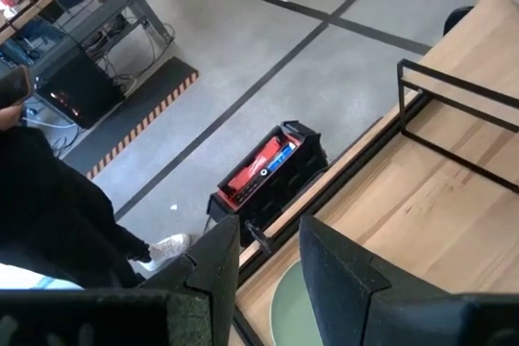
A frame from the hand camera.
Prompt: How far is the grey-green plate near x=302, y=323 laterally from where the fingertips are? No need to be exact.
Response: Right by 77 mm

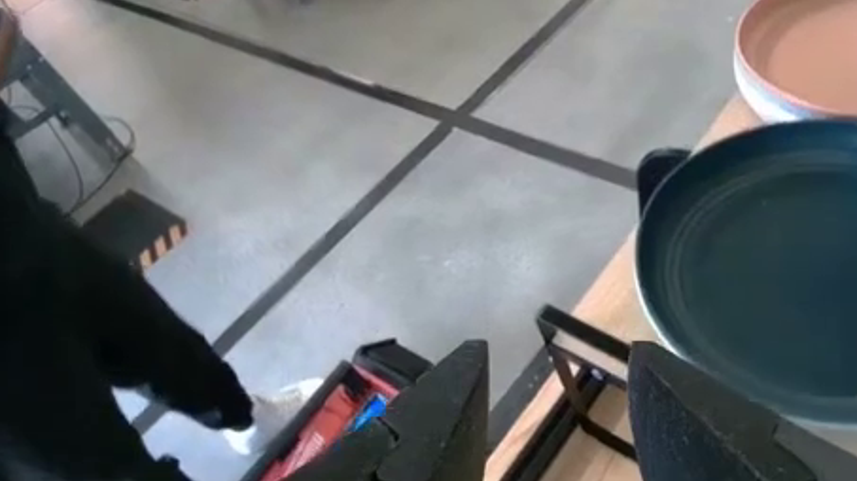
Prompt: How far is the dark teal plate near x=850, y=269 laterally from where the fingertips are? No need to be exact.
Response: Right by 175 mm

